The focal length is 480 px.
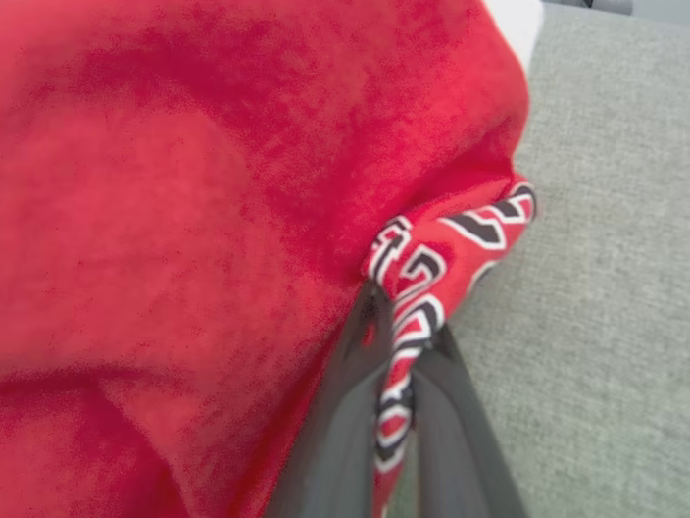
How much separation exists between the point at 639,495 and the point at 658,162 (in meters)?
0.108

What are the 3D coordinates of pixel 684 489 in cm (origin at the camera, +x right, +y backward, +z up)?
(7.3, -9.4, -5.0)

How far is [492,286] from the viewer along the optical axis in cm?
13.0

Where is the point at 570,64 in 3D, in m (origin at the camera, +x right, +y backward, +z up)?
(0.095, -0.193, 0.083)

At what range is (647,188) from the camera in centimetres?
14.3

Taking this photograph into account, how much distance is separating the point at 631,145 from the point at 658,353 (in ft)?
0.263

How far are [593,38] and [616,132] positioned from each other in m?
0.075

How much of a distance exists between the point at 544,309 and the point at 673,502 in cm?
5.2

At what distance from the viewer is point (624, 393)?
10.7cm

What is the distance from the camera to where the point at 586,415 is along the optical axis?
0.106m

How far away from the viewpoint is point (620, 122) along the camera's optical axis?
0.538 ft

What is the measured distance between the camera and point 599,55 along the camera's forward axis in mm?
196

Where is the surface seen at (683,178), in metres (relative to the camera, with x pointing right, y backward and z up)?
(0.110, -0.144, 0.027)

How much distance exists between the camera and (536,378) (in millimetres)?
113

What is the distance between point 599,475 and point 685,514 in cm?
1.8

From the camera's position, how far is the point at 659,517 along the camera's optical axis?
0.302 ft

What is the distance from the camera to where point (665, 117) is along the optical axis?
0.164 metres

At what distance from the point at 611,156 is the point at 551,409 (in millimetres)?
93
